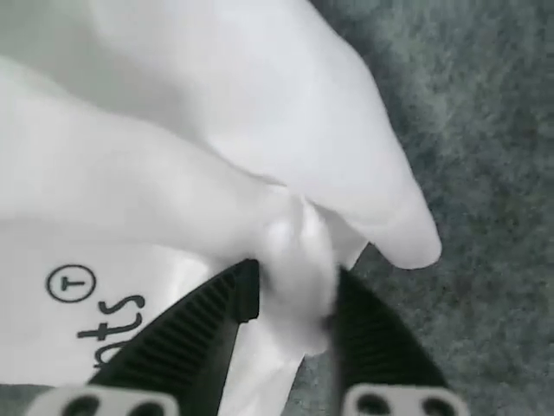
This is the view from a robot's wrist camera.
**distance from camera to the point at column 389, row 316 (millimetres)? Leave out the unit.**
103

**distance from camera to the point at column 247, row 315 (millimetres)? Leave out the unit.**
117

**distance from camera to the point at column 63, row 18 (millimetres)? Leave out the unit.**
102

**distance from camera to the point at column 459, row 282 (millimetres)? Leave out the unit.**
136

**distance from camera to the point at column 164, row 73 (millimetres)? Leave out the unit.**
102

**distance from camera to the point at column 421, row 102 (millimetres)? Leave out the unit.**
111

